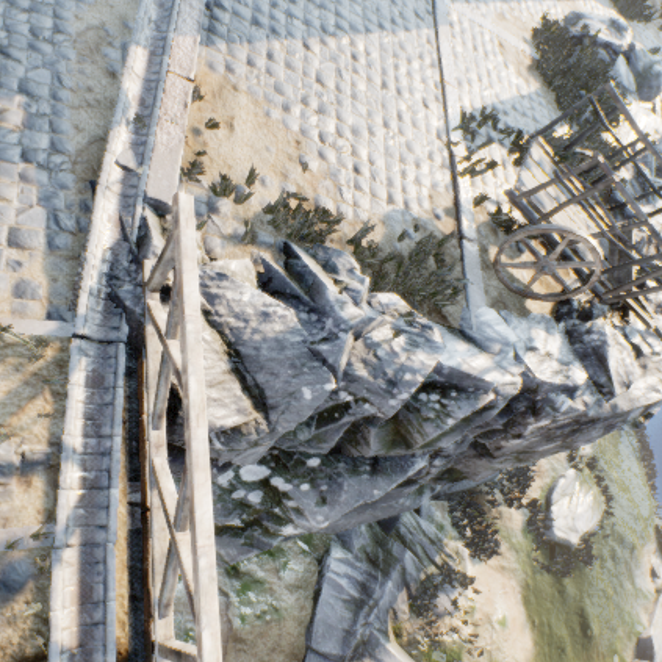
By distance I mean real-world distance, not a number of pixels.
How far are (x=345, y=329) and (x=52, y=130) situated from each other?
352cm

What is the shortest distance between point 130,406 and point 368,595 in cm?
995

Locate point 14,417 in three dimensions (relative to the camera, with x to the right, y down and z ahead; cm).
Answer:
(-226, 62, 331)

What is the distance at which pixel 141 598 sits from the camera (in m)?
3.34

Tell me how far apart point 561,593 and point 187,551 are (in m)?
17.6

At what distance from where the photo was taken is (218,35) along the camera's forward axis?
5.96 meters

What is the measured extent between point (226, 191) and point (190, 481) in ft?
10.8

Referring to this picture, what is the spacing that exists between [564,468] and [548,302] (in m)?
13.3

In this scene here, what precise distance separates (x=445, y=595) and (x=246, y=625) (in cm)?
581

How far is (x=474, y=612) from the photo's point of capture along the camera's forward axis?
44.4 feet

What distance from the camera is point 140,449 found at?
145 inches

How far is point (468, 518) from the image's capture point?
14769 mm

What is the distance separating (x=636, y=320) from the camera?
7848mm

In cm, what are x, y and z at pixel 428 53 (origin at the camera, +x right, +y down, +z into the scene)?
(146, -435, 828)

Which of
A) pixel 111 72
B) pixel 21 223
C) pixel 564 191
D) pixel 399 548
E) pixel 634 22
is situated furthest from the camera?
pixel 634 22

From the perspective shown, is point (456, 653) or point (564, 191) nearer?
point (564, 191)

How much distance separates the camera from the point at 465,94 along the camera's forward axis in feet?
27.6

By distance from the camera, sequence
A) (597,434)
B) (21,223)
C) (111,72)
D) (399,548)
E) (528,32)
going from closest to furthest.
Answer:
(21,223)
(111,72)
(597,434)
(528,32)
(399,548)

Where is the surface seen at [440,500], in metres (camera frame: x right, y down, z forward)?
(3.02, 4.85, 14.61)

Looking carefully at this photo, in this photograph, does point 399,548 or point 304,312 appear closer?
point 304,312

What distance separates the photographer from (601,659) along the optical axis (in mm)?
17270

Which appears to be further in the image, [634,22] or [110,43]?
[634,22]

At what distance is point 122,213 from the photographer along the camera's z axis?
4.41 meters
